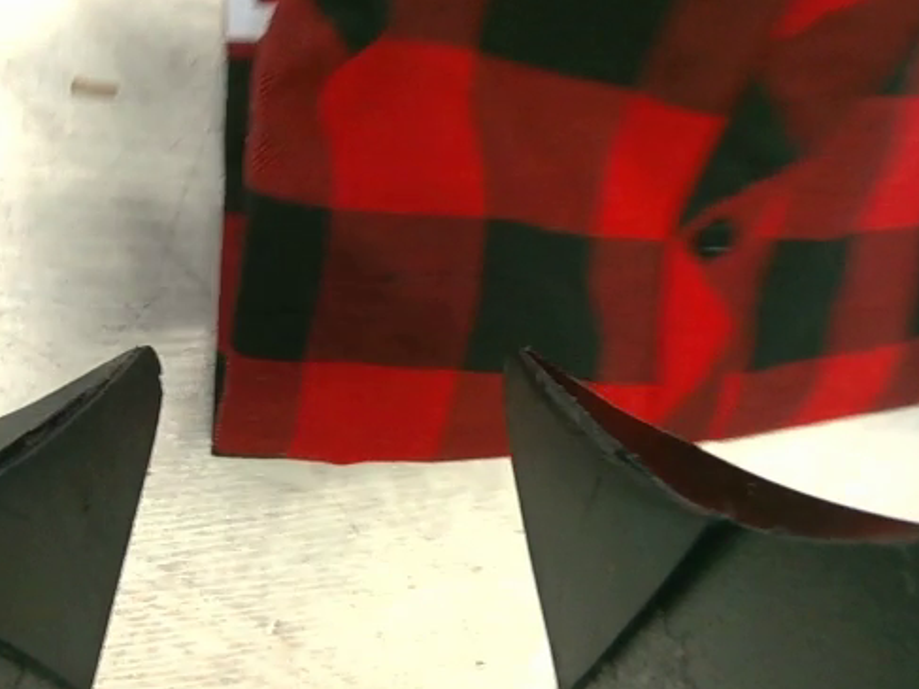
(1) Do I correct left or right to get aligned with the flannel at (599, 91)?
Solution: Right.
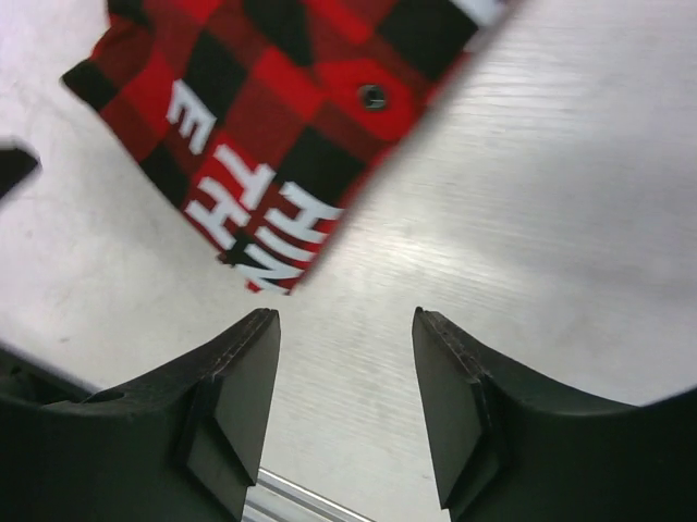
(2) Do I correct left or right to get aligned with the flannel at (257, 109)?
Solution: Left.
